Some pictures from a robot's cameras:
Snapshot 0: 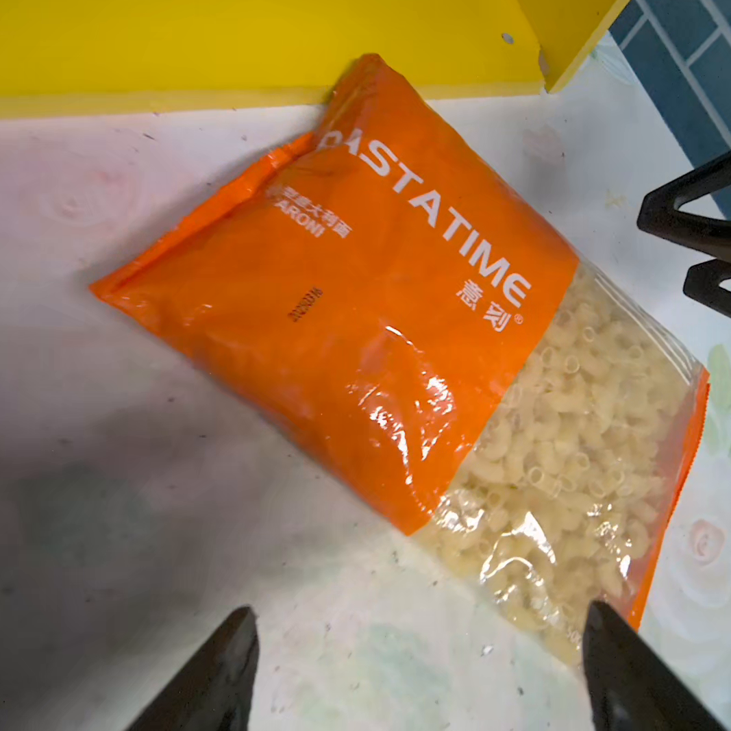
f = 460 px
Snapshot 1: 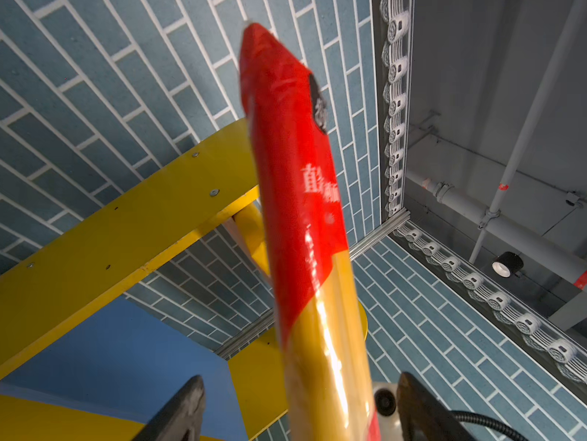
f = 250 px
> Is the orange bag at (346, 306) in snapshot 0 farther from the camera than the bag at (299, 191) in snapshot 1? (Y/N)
Y.
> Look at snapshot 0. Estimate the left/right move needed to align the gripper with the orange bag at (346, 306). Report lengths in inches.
Left 1.0 in.
